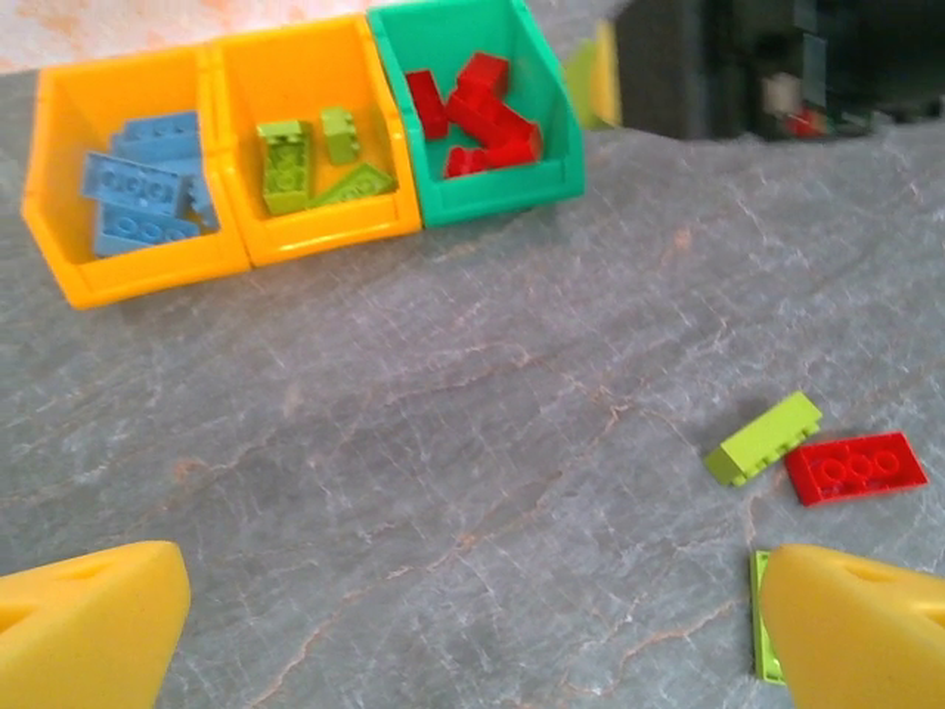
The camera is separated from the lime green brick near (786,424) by 33.2 centimeters.
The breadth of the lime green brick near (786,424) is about 2.4 centimeters.
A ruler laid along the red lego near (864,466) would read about 6.9 centimeters.
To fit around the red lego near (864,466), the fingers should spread 3.2 centimeters.
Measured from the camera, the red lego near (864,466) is 33.2 centimeters away.
